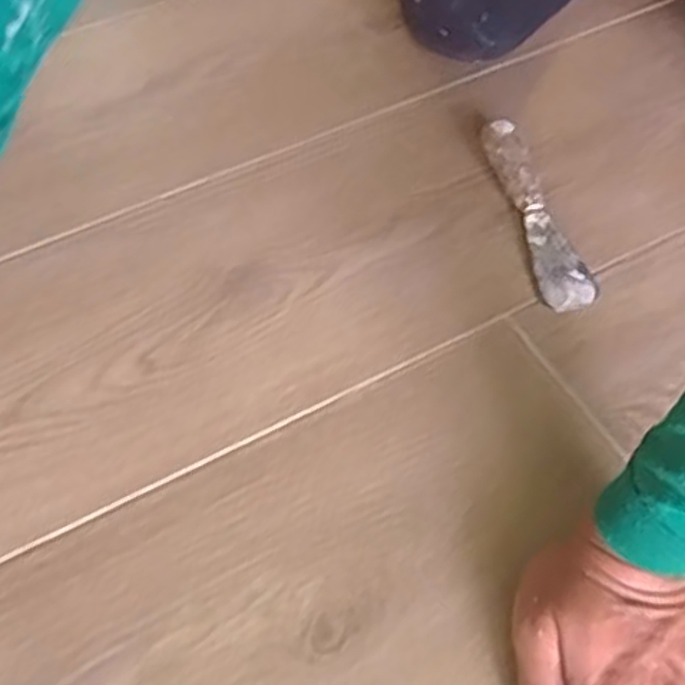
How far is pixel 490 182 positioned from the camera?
65.1cm

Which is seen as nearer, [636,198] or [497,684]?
[497,684]

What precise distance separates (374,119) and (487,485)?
31.7cm

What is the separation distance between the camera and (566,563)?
456 millimetres

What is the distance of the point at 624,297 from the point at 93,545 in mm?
390

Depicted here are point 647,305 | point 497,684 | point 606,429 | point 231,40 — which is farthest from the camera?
point 231,40

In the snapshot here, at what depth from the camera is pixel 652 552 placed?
0.440 metres

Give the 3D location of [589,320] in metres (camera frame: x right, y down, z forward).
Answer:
(0.165, -0.015, 0.596)

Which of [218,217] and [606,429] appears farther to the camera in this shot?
[218,217]

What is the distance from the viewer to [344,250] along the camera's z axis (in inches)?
23.90

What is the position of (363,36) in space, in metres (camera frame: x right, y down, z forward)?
(0.016, -0.263, 0.734)

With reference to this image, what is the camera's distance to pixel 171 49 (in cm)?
70.0

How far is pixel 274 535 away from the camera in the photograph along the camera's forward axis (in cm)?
49.1

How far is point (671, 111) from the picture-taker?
72.0cm

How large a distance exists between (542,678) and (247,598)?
0.157 meters

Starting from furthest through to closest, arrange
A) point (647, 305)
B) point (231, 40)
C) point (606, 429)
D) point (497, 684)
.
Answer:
1. point (231, 40)
2. point (647, 305)
3. point (606, 429)
4. point (497, 684)

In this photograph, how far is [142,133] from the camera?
648 millimetres

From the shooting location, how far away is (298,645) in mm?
458

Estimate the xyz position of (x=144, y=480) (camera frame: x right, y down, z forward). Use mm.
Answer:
(-120, 83, 498)

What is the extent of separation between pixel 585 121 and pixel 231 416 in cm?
38.7

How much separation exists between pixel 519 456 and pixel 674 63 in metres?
0.412

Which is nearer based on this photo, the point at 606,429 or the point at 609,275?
the point at 606,429

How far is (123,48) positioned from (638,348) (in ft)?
1.515
